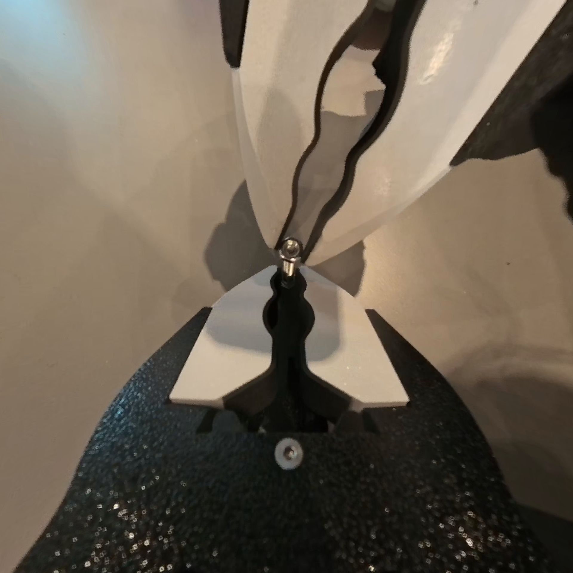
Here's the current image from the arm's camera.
Question: Report the depth value at the spot at pixel [109, 372]. I need it in cm.
Answer: 13.0

Question: Depth reading at the spot at pixel [38, 537]? I need it in cm.
Answer: 11.0

Question: How far away from the viewer does the spot at pixel [301, 98] sit? I need it in cm.
Answer: 6.4

Question: What's the z-distance of the spot at pixel [309, 403] from the camera? I need it in cm.
Answer: 7.6

Question: What distance separates the spot at pixel [268, 300] from the camera? I need it in cm.
Answer: 10.0

Question: Between the spot at pixel [268, 300] and the spot at pixel [142, 138], what's the distance? I need it in cm.
Answer: 16.4

Question: What's the distance to the spot at pixel [9, 210] from the camera position? I need it in cm.
Answer: 15.4

